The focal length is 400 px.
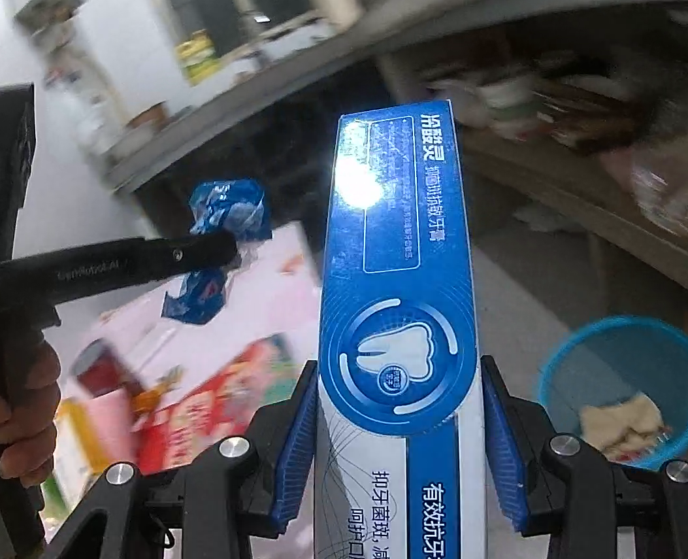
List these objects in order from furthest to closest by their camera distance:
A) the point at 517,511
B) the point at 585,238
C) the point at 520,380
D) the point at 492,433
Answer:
the point at 585,238, the point at 520,380, the point at 492,433, the point at 517,511

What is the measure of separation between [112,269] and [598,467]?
163mm

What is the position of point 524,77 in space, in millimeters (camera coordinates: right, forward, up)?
(367, 705, 428)

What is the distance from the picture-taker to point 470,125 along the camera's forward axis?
1.01 metres

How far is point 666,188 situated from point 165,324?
687mm

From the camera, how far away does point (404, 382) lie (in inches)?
4.11

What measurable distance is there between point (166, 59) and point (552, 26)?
5.275 feet

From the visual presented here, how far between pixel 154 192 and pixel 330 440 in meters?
1.65

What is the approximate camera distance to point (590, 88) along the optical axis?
1.946ft

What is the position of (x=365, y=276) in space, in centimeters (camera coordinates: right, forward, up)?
(0.7, 12.2, 0.1)

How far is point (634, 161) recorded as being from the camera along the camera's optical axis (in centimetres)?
29.8

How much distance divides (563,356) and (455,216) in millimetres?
517

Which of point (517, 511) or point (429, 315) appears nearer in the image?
point (517, 511)

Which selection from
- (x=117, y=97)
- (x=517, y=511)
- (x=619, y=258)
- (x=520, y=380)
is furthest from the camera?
(x=117, y=97)

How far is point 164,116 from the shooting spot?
1.46 meters

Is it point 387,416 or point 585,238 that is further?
point 585,238

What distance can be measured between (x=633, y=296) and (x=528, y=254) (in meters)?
0.42

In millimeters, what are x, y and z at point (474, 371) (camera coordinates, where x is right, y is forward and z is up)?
(34, 101, -25)

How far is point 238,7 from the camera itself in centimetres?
157.3

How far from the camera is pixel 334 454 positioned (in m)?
0.10

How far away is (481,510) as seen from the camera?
0.278ft

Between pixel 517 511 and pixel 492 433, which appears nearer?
pixel 517 511

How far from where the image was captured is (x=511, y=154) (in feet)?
2.57
